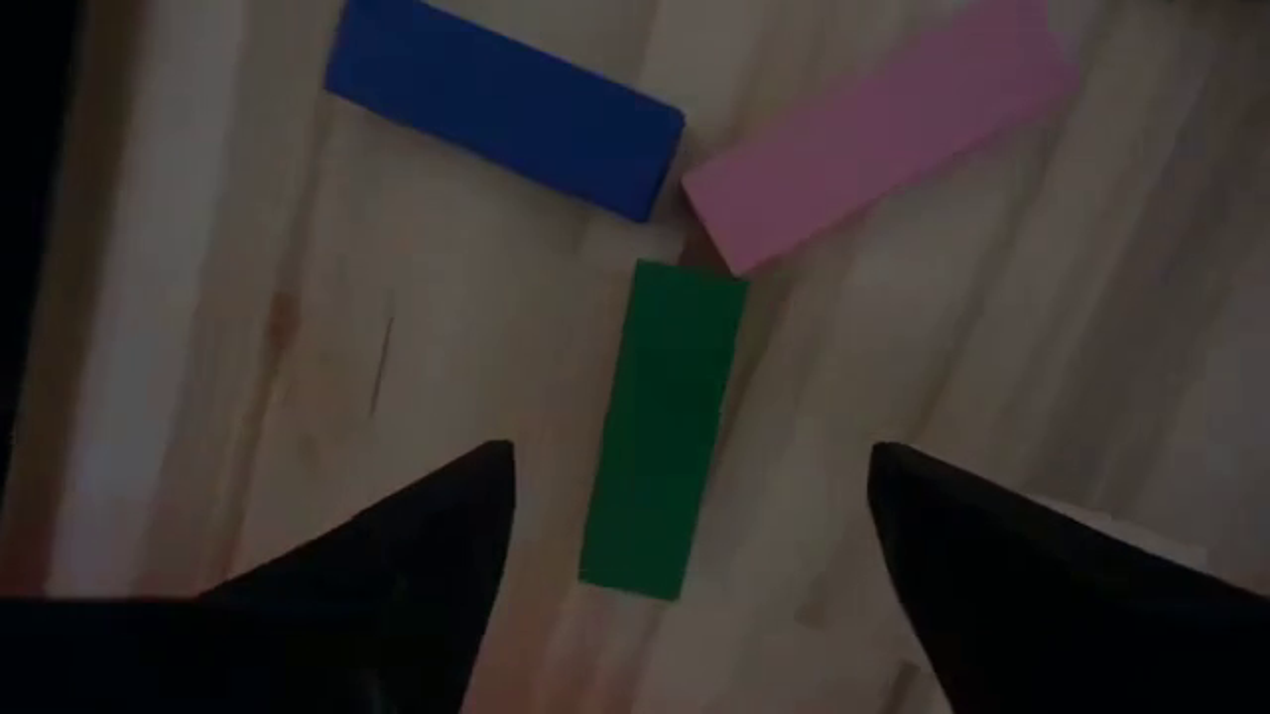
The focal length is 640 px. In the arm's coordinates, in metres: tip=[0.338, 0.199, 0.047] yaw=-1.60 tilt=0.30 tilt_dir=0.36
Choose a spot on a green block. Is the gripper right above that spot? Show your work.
Green block: pixel (665, 429)
Where the gripper would land: (703, 441)
Offset right in the image ~ -0.008 m
Offset up in the image ~ 0.003 m
Image right, in the arm's axes = (cos(yaw), sin(yaw)) = (cos(-1.60), sin(-1.60)) = (-0.029, -1.000)
Image up, in the arm's axes = (-sin(yaw), cos(yaw)) = (1.000, -0.029)
Move = offset right * image right + offset up * image up = -0.008 * (-0.029, -1.000) + 0.003 * (1.000, -0.029) = (0.003, 0.008) m
New position = tip + move = (0.338, 0.199) + (0.003, 0.008) = (0.341, 0.207) m
Length of the move = sqrt(0.003**2 + 0.008**2) = 0.009 m
Lined up (within 0.02 m)? 0.009 < 0.02, so yes
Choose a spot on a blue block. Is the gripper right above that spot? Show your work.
Blue block: pixel (505, 104)
Where the gripper would land: (703, 441)
Offset right in the image ~ -0.041 m
Offset up in the image ~ 0.071 m
Image right, in the arm's axes = (cos(yaw), sin(yaw)) = (cos(-1.60), sin(-1.60)) = (-0.029, -1.000)
Image up, in the arm's axes = (-sin(yaw), cos(yaw)) = (1.000, -0.029)
Move = offset right * image right + offset up * image up = -0.041 * (-0.029, -1.000) + 0.071 * (1.000, -0.029) = (0.072, 0.039) m
New position = tip + move = (0.338, 0.199) + (0.072, 0.039) = (0.410, 0.238) m
Length of the move = sqrt(0.072**2 + 0.039**2) = 0.082 m
Lined up (within 0.02 m)? 0.082 >= 0.02, so no
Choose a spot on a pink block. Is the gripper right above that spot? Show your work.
Pink block: pixel (886, 129)
Where the gripper would land: (703, 441)
Offset right in the image ~ 0.036 m
Offset up in the image ~ 0.064 m
Image right, in the arm's axes = (cos(yaw), sin(yaw)) = (cos(-1.60), sin(-1.60)) = (-0.029, -1.000)
Image up, in the arm's axes = (-sin(yaw), cos(yaw)) = (1.000, -0.029)
Move = offset right * image right + offset up * image up = 0.036 * (-0.029, -1.000) + 0.064 * (1.000, -0.029) = (0.063, -0.038) m
New position = tip + move = (0.338, 0.199) + (0.063, -0.038) = (0.401, 0.161) m
Length of the move = sqrt(0.063**2 + (-0.038)**2) = 0.074 m
Lined up (within 0.02 m)? 0.074 >= 0.02, so no
